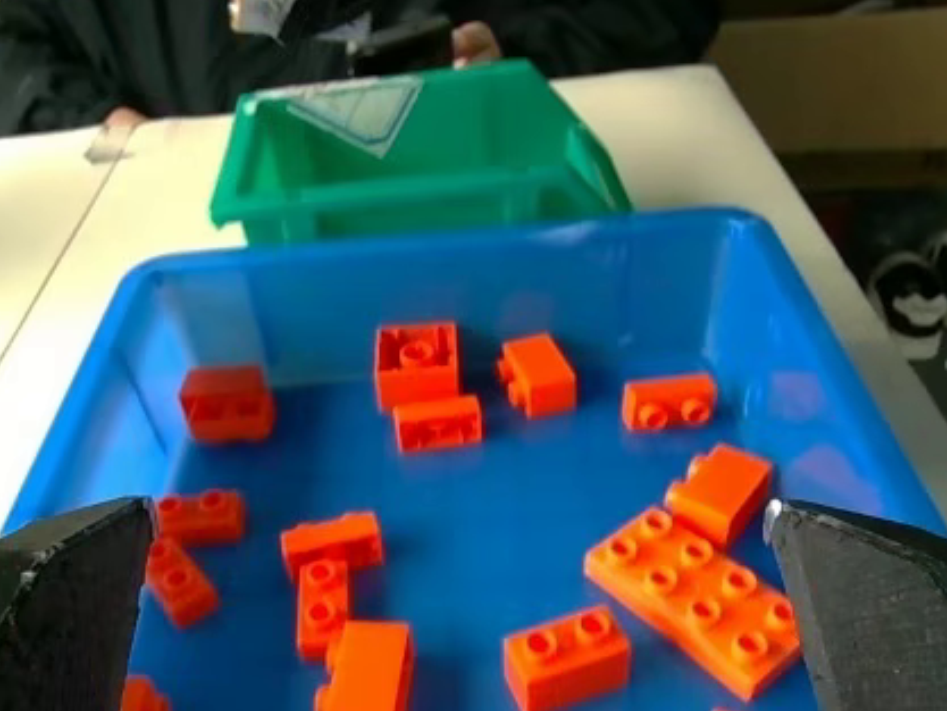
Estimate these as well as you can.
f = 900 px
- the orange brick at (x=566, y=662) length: 3.3 centimetres
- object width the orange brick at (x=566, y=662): 2.3 centimetres
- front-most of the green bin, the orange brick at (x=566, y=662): the orange brick
